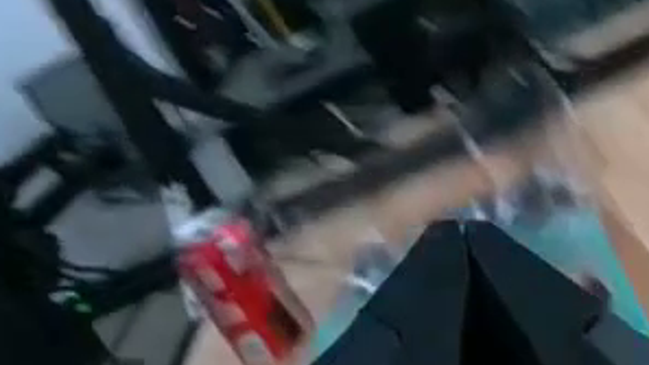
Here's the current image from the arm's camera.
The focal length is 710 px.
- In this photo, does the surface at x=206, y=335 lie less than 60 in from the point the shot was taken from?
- Yes
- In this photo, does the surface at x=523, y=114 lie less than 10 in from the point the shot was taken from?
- No
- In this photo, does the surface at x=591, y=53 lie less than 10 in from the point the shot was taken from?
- No
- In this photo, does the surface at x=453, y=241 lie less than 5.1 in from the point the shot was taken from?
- Yes
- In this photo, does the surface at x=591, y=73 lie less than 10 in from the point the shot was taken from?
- No
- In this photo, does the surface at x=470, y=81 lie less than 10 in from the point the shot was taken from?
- No
